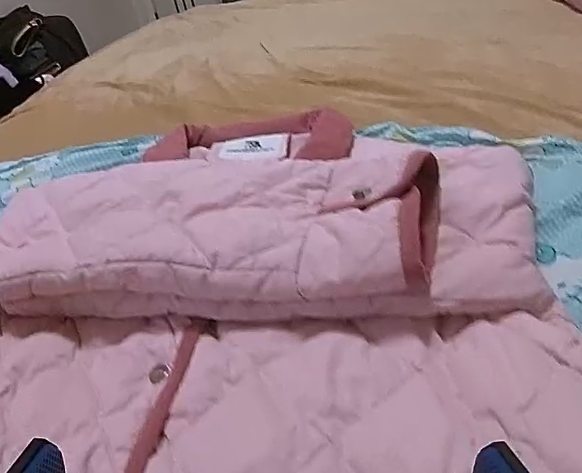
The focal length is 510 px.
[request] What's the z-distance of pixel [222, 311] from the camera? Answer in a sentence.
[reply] Along the camera's viewing axis, pixel [222, 311] is 0.340 metres out.
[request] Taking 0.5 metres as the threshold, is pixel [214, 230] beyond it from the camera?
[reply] No
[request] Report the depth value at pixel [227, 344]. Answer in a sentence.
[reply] The estimated depth of pixel [227, 344] from the camera is 0.327 metres.
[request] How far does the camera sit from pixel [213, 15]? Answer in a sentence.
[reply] In camera coordinates, pixel [213, 15] has a depth of 1.529 metres.
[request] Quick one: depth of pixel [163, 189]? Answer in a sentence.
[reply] Judging by eye, pixel [163, 189] is 0.416 metres from the camera.
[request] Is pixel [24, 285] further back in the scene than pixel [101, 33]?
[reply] No
